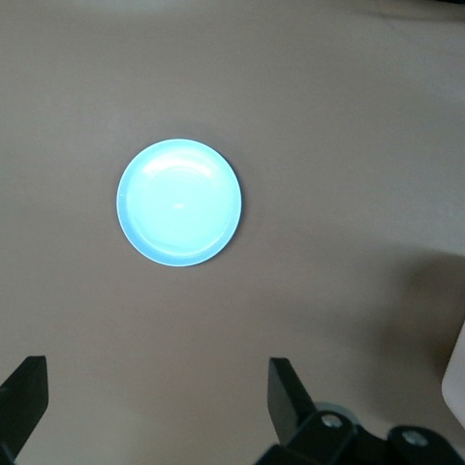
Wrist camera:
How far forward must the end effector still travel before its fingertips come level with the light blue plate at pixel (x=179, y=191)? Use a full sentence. Along where the gripper points, the separation between its tips and the light blue plate at pixel (x=179, y=191) is 16 in.
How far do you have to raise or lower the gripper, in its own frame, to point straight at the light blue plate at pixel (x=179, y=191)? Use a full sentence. For the arm to point straight at the light blue plate at pixel (x=179, y=191), its up/down shift in the gripper's frame is 4 in up.
